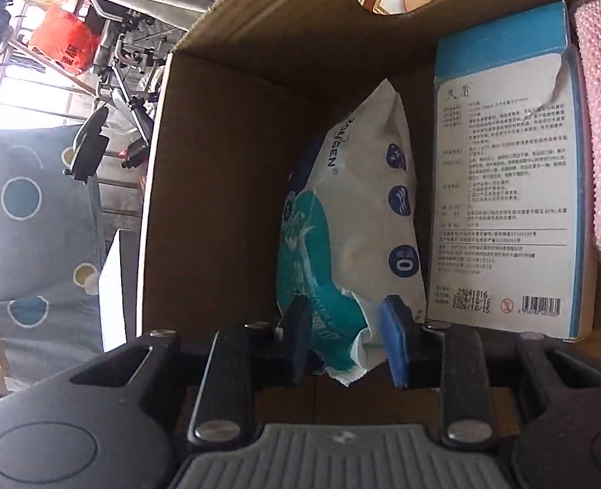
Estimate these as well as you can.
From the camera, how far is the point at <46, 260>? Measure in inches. 76.1 in.
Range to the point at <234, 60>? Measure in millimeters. 232 mm.
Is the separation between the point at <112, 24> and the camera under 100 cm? No.
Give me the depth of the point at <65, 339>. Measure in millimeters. 1982 mm.
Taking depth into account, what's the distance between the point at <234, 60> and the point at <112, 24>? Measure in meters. 1.567 m.
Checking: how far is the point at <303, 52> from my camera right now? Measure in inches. 8.7 in.
